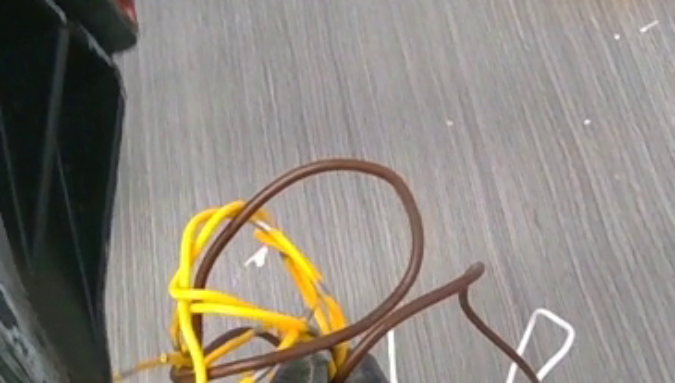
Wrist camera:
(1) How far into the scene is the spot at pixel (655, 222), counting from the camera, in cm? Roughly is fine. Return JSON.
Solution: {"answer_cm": 39}
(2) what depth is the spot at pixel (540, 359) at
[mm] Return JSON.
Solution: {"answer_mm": 371}
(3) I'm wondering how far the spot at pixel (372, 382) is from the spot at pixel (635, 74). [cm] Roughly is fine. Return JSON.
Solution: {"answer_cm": 36}
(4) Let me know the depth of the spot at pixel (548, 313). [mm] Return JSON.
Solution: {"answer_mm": 380}
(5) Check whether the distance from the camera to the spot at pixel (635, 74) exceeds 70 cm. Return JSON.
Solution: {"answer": false}
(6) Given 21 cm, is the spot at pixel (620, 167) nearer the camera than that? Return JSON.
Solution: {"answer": false}
